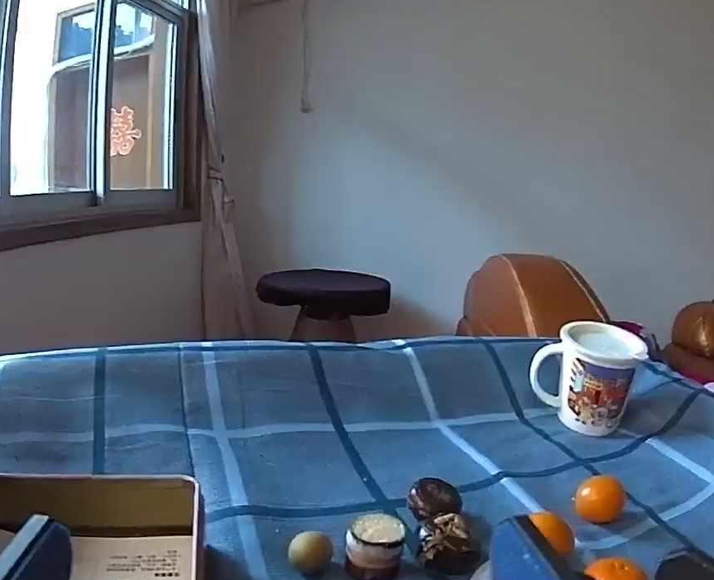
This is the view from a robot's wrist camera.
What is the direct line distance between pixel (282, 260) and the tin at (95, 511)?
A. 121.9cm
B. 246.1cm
B
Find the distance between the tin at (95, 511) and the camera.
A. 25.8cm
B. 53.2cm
A
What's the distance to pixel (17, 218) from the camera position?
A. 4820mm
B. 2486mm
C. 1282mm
C
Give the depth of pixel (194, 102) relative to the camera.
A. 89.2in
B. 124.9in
A
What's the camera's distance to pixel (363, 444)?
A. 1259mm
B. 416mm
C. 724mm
B
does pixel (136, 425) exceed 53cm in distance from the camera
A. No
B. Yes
A
